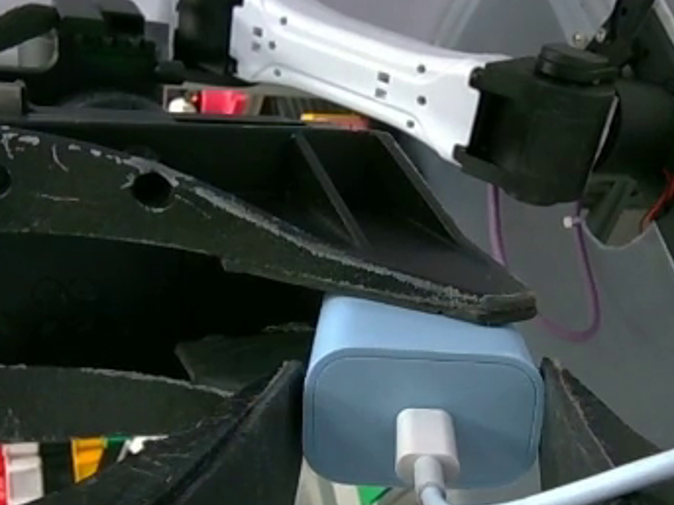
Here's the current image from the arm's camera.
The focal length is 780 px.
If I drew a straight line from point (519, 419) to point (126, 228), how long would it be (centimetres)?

8.9 centimetres

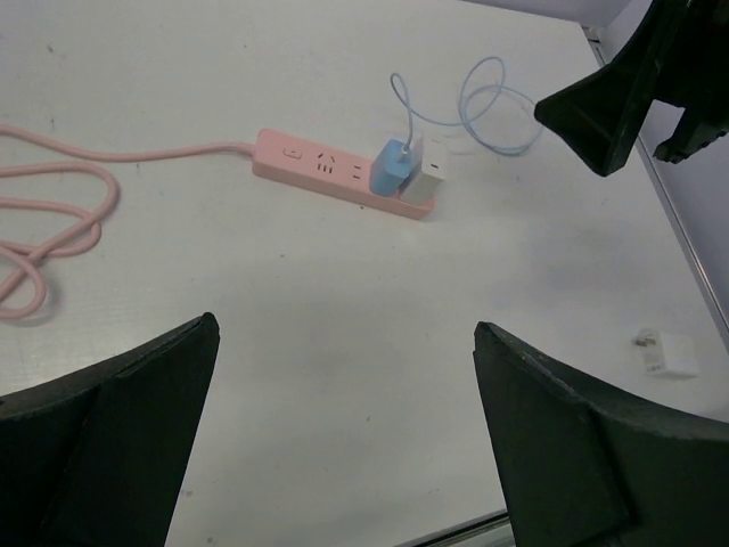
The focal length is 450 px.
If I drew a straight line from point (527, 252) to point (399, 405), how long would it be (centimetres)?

26.3 centimetres

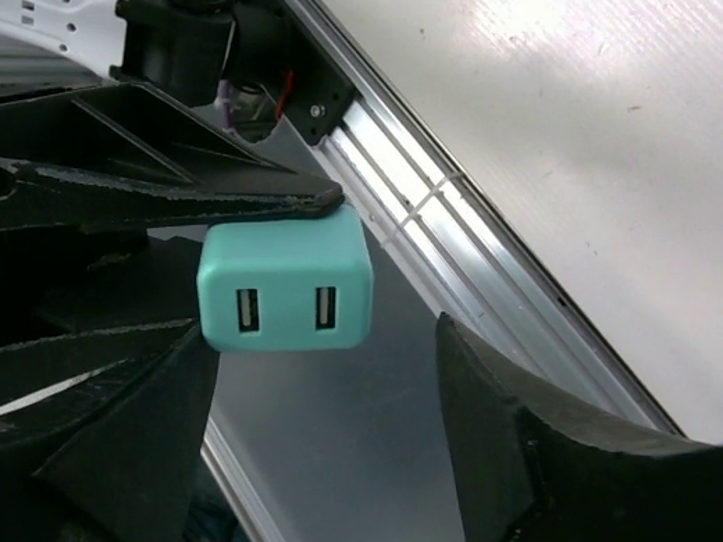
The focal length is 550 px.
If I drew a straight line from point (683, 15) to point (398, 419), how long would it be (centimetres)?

38.3 centimetres

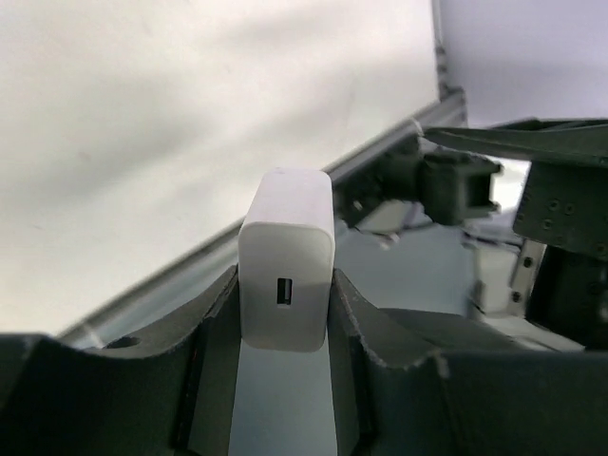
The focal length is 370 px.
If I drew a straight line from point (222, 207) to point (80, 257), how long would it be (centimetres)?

12.8 centimetres

